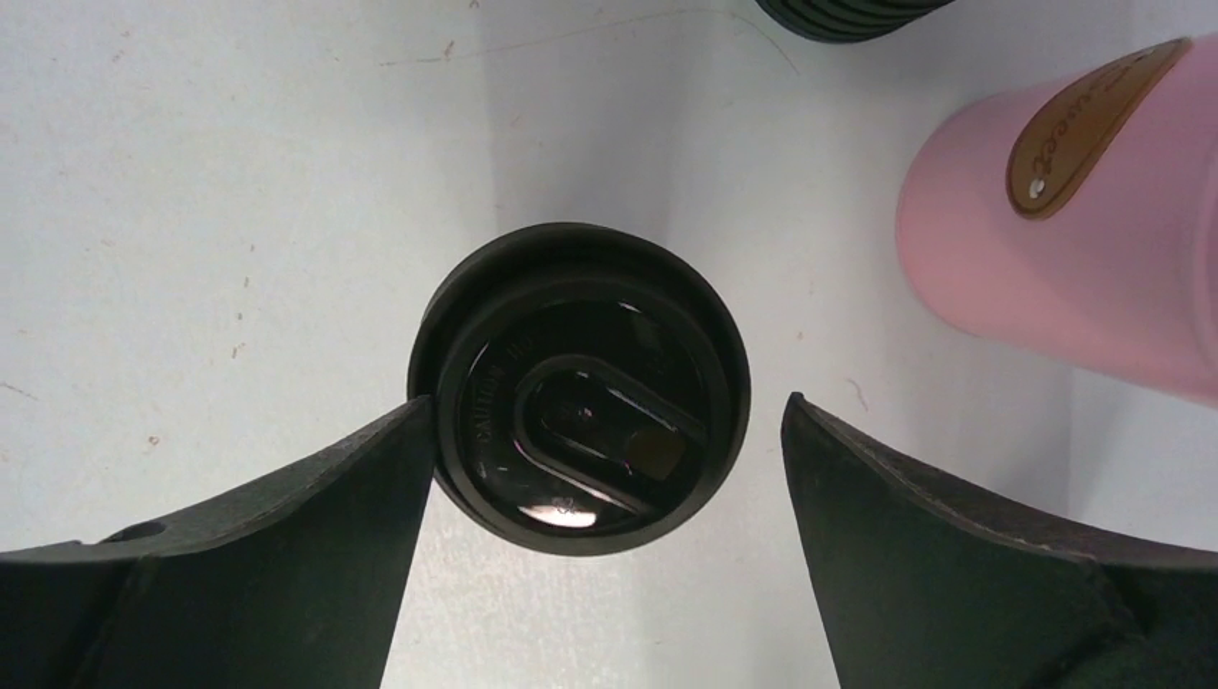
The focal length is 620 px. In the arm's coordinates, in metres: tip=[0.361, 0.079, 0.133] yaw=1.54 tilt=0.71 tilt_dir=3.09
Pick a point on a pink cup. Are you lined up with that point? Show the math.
Pink cup: at (1076, 276)
Going straight down, the gripper lands at: (607, 411)
Gap right in the image ~ 0.132 m
Gap up in the image ~ 0.032 m
Image right, in the arm's axes = (cos(yaw), sin(yaw)) = (cos(1.54), sin(1.54)) = (0.031, 1.000)
Image up, in the arm's axes = (-sin(yaw), cos(yaw)) = (-1.000, 0.031)
Move = gap right * image right + gap up * image up = 0.132 * (0.031, 1.000) + 0.032 * (-1.000, 0.031) = (-0.028, 0.133) m
Goal = tip + move = (0.361, 0.079) + (-0.028, 0.133) = (0.333, 0.212) m
Length of the move = sqrt((-0.028)**2 + 0.133**2) = 0.136 m
Lined up (within 0.02 m)? 0.136 >= 0.02, so no
